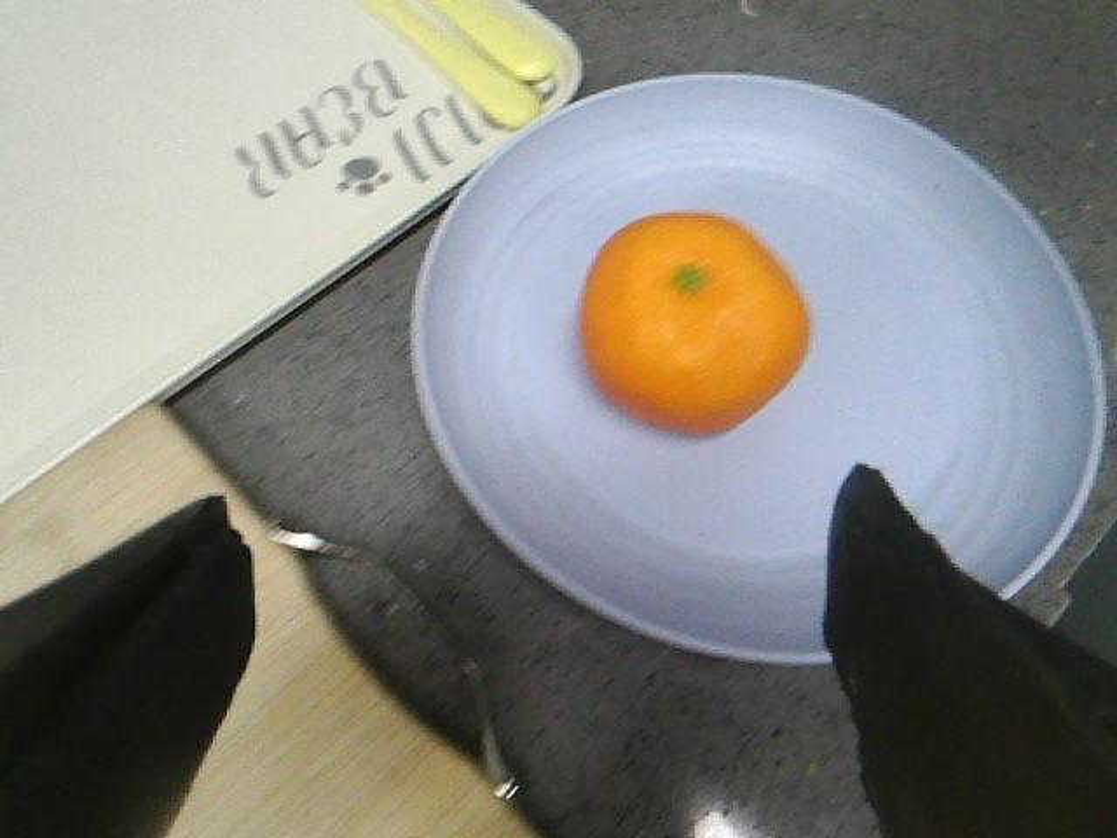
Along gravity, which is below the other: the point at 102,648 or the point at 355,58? The point at 355,58.
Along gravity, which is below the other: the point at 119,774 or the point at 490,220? The point at 490,220.
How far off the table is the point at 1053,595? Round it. About 0 in.
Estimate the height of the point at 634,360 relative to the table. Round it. About 2 in.
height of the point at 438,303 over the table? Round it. About 1 in.
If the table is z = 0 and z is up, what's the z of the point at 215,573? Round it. About 7 in.
